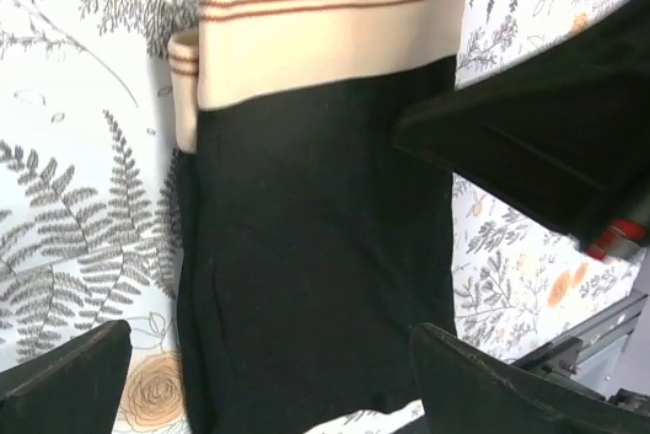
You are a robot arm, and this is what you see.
The beige waistband located at [266, 41] lies ahead of the gripper tips, along the gripper axis, by 8.5 centimetres.
The gripper's remaining advance to be level with the black fabric located at [321, 244] is 7.6 centimetres.
The arm's lateral step to align the jaws with the black fabric located at [321, 244] is 2.3 centimetres to the right.
